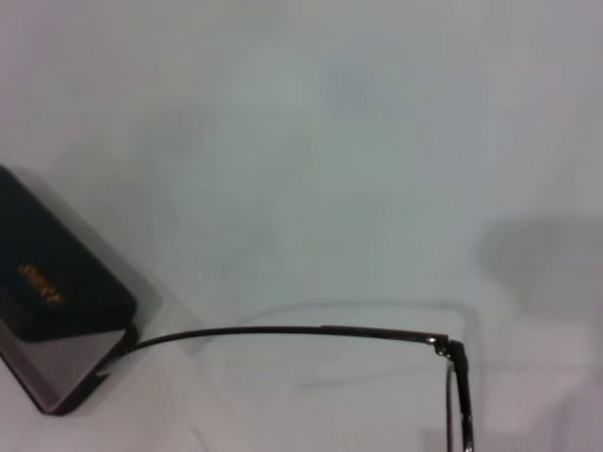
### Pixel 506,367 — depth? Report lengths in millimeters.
284 mm

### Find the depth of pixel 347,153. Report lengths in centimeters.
35.0 cm

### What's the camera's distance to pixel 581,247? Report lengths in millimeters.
296 mm

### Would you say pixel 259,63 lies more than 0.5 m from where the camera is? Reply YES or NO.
NO

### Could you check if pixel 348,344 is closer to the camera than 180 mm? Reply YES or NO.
NO

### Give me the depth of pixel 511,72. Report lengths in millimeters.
343 mm

